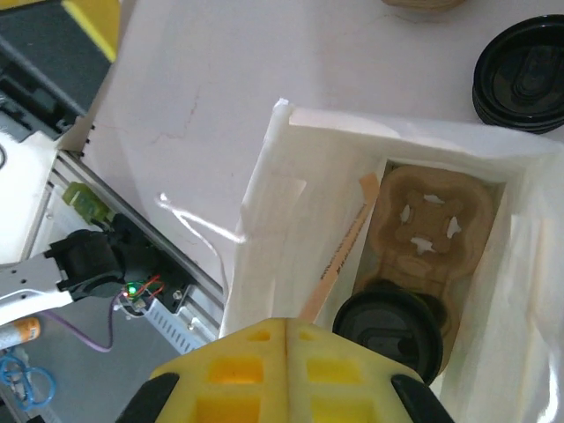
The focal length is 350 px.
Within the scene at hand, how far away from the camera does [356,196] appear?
1.005 ft

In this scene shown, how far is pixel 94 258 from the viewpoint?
44.9cm

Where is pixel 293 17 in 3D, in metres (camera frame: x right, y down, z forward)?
(0.017, -0.252, 0.446)

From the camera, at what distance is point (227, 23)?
49.4cm

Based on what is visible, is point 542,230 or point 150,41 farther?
point 150,41

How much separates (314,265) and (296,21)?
13.15 inches

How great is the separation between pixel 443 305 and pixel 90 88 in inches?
13.39

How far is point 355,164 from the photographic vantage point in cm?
27.8

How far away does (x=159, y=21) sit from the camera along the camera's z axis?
21.92 inches

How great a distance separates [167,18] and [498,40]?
18.66 inches

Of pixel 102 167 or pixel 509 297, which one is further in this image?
pixel 102 167

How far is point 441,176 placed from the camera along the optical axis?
33.2cm

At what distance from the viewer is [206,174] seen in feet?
1.68

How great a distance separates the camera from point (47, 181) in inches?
27.53

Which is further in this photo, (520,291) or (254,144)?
(254,144)

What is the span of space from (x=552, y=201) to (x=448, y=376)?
10.77 inches

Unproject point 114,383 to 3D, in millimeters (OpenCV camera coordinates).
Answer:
(-297, 308, 613)

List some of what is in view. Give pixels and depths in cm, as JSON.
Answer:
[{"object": "paper bag", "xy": [265, 194], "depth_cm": 18.3}, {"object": "wooden stirrer", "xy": [344, 247], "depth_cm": 30.8}]
